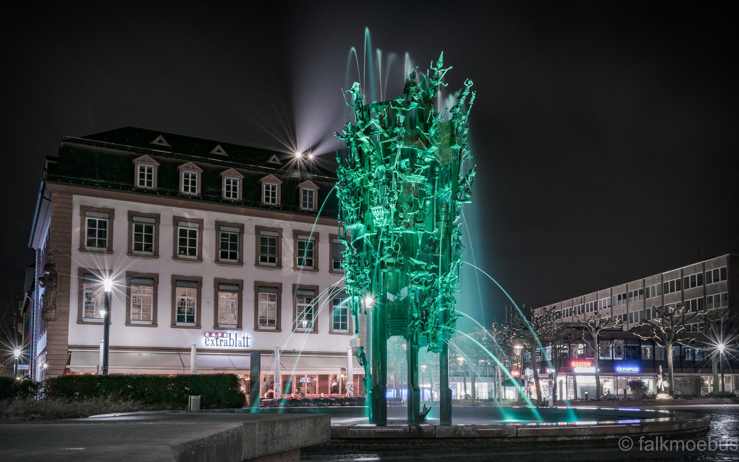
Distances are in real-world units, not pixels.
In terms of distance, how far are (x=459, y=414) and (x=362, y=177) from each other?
34.8ft

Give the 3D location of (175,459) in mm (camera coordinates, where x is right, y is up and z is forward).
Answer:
(-1181, -1389, 4340)

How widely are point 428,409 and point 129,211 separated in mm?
28524

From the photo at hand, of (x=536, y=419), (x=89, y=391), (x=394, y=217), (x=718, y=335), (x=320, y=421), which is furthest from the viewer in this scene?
(x=718, y=335)

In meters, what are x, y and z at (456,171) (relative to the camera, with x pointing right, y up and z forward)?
(2.33, 1.59, 19.14)

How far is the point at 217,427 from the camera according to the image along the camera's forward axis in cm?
641

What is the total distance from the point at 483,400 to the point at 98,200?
110 ft

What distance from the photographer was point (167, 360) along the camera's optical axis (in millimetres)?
40781

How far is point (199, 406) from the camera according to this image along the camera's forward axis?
2541cm

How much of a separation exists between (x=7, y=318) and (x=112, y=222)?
146 feet

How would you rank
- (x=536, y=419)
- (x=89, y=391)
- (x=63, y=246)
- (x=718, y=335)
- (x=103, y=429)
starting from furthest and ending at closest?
(x=718, y=335), (x=63, y=246), (x=89, y=391), (x=536, y=419), (x=103, y=429)

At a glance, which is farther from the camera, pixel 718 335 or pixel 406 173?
pixel 718 335

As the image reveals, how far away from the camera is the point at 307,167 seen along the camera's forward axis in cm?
4969

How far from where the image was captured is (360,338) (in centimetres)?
4847

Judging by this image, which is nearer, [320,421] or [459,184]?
[320,421]

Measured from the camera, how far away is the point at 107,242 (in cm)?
4034

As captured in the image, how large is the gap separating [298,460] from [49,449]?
4716mm

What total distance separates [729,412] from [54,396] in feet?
98.6

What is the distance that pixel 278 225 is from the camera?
45875 mm

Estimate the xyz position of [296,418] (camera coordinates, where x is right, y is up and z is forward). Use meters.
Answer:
(-0.83, -2.13, 8.12)

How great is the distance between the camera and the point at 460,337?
7494 centimetres

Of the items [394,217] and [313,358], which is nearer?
[394,217]

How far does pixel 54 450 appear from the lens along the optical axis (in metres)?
4.33
